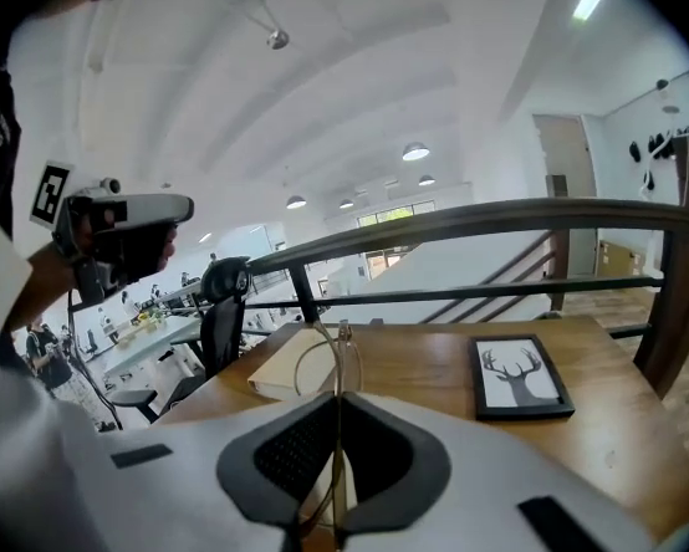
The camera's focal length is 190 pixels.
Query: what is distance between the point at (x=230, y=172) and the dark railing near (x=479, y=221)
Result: Taking depth into account, the point at (x=230, y=172) and the dark railing near (x=479, y=221) are 5437 mm apart.
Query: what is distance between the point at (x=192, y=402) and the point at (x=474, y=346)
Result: Taking depth into account, the point at (x=192, y=402) and the point at (x=474, y=346) are 687 mm apart.
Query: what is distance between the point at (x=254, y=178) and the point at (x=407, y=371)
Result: Taking depth into account, the point at (x=254, y=178) and the point at (x=407, y=371) are 5819 mm apart.
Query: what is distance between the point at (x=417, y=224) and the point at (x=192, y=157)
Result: Taking depth into account, the point at (x=417, y=224) and the point at (x=192, y=157) are 4866 mm apart.
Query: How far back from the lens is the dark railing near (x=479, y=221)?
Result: From the lens, the dark railing near (x=479, y=221) is about 398 mm away.
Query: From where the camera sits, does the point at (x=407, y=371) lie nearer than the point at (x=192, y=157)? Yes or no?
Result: yes
